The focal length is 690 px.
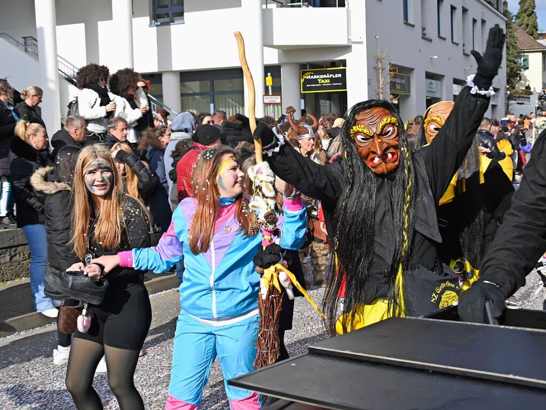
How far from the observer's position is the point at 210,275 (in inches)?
147

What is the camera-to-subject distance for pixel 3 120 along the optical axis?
8.20 m

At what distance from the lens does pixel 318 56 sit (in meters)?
21.5

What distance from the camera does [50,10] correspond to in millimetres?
16750

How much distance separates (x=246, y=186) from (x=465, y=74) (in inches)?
1279

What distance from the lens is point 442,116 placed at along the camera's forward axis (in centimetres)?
440

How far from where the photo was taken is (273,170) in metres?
3.17

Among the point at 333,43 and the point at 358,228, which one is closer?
the point at 358,228

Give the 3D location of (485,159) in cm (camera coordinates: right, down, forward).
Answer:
(131, -28, 429)

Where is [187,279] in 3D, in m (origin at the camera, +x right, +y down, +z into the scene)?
(-0.48, 0.42, 3.86)

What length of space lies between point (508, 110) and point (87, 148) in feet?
143

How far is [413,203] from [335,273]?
54 cm

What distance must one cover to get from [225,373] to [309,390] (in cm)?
218

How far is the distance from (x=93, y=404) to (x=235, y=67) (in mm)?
19067

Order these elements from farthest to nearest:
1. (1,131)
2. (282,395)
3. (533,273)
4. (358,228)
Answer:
1. (533,273)
2. (1,131)
3. (358,228)
4. (282,395)

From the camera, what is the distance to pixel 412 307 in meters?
3.20

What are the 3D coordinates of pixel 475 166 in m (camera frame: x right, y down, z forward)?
(1.19, -0.23, 4.07)

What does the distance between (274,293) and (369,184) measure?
73 centimetres

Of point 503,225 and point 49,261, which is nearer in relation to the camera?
point 503,225

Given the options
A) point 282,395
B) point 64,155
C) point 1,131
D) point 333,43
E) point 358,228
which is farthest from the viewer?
point 333,43

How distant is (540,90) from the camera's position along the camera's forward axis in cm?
6856

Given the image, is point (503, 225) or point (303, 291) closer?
point (503, 225)

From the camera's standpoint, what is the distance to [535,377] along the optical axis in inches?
58.1
